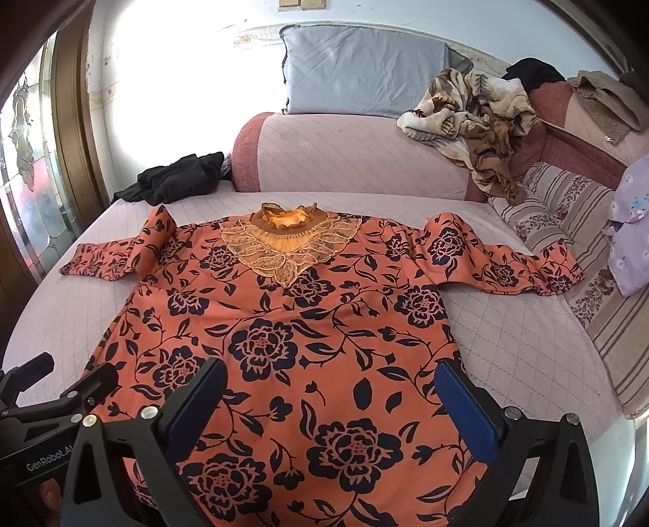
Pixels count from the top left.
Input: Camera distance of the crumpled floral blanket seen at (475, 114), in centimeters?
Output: 57.7
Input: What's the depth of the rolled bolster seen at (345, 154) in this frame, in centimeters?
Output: 62.5
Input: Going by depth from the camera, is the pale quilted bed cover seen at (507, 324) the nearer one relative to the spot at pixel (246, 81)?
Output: Yes
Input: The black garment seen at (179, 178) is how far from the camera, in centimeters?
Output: 56.3
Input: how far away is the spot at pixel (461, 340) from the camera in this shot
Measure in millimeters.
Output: 285
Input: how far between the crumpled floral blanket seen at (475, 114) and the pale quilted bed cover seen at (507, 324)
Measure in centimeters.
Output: 71.7
